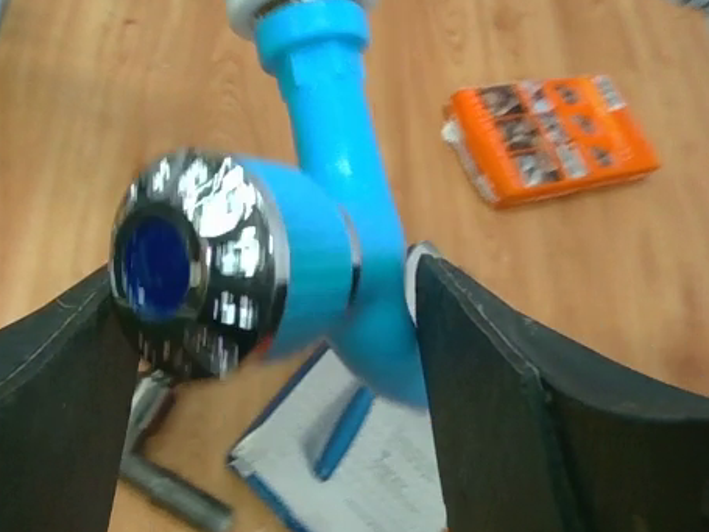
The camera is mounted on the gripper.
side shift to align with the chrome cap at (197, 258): 8 millimetres to the left
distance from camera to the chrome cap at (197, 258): 108 millimetres
